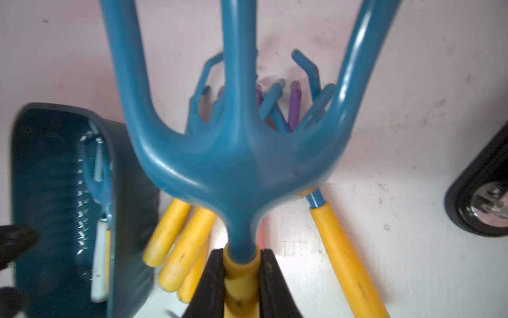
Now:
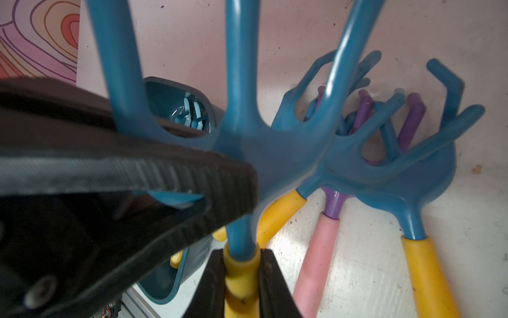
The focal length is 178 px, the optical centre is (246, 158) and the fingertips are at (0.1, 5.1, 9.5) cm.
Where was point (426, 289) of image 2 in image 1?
[333, 247]
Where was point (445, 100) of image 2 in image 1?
[309, 83]
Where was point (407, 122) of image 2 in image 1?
[291, 105]
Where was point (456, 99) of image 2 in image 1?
[316, 82]
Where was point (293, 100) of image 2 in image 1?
[196, 103]
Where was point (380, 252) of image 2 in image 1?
[301, 227]
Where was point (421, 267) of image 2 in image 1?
[326, 229]
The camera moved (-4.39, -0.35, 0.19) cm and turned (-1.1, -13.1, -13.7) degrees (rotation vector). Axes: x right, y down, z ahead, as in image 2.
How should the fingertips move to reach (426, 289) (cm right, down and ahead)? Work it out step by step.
In image 1: (333, 247)
Lens distortion: small
With the camera's turn undone = (333, 247) rotated by (1.1, 13.1, 13.7) degrees = (361, 280)
Shift in x = 361 − 426 = -65 px
Pixels from centre = 361 − 246 = 115 px
Depth = (focal length × move right − pixels from centre × move ahead) / shift = (178 × (-4.39) − 115 × 0.19) / (-65) = (-781.42 − 21.85) / (-65) = -803.27 / (-65) = 12.4 cm
Right of the camera ≈ 12.6 cm
Down from the camera ≈ 8.5 cm
Offset = (right, down, depth) − fingertips = (12.6, 8.5, 12.4) − (0.1, 5.1, 9.5) = (12.5, 3.4, 2.9) cm
Between the fingers? no
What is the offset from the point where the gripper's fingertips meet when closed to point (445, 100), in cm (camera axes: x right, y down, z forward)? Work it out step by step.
In image 1: (309, 83)
Lens distortion: small
With the camera's turn undone = (309, 83) rotated by (1.1, 13.1, 13.7) degrees = (380, 94)
Shift in x = 380 − 445 = -65 px
Pixels from centre = 380 − 246 = 134 px
Depth = (focal length × move right − pixels from centre × move ahead) / shift = (178 × (-4.39) − 134 × 0.19) / (-65) = (-781.42 − 25.46) / (-65) = -806.88 / (-65) = 12.4 cm
Right of the camera ≈ 13.9 cm
Down from the camera ≈ -3.8 cm
Offset = (right, down, depth) − fingertips = (13.9, -3.8, 12.4) − (0.1, 5.1, 9.5) = (13.8, -8.9, 2.9) cm
Between the fingers? no
